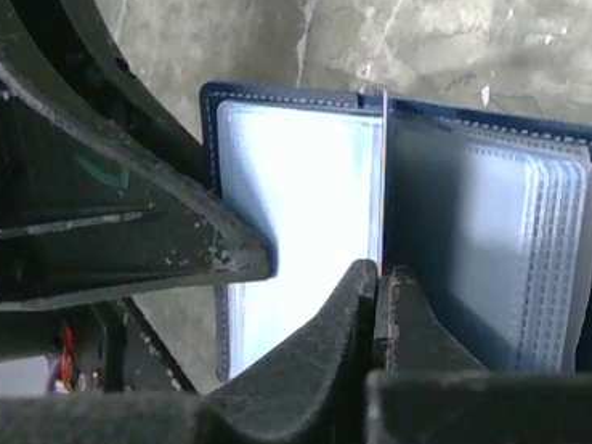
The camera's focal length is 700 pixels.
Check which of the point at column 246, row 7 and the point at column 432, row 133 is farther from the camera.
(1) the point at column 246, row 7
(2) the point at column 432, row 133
(1) the point at column 246, row 7
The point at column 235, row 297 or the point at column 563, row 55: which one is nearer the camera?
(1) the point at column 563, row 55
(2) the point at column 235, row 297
(1) the point at column 563, row 55
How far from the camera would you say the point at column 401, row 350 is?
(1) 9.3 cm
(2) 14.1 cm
(1) 9.3 cm
